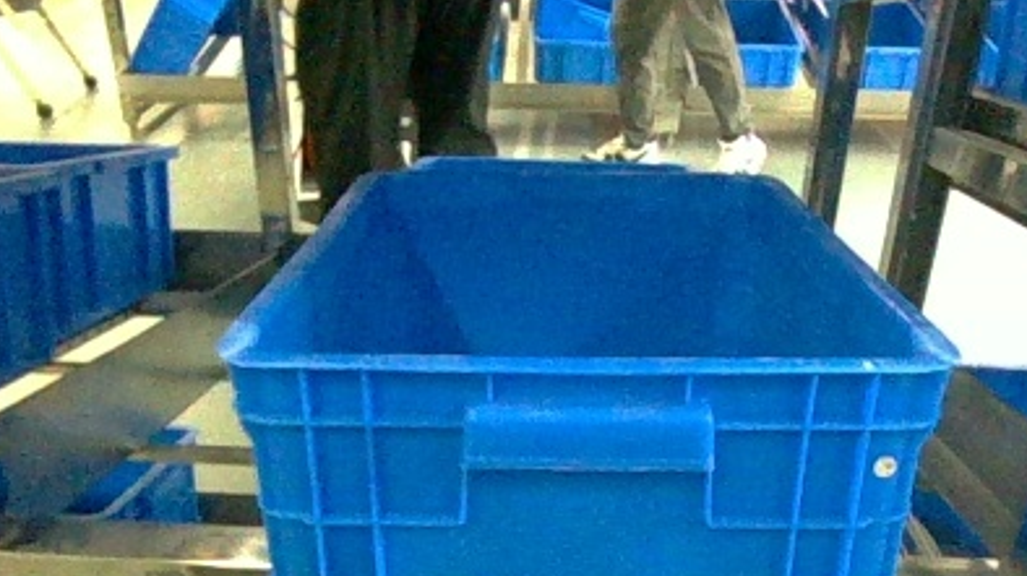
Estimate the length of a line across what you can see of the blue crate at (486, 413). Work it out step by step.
Physical size ≈ 30.7 cm
Edge pixels: (240, 412), (936, 416)
Apparent size = √((936 − 240)² + (416 − 412)²) = 696 px
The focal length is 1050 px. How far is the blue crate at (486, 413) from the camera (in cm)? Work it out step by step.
Depth = focal length × physical size ÷ apparent size = 1050 × 30.7 ÷ 696 = 46.3 cm
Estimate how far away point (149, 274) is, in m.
1.233
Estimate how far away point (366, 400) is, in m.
0.443
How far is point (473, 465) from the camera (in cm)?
44.3
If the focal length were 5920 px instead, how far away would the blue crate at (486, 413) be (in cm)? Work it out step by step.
Depth = focal length × physical size ÷ apparent size = 5920 × 30.7 ÷ 696 = 261.1 cm
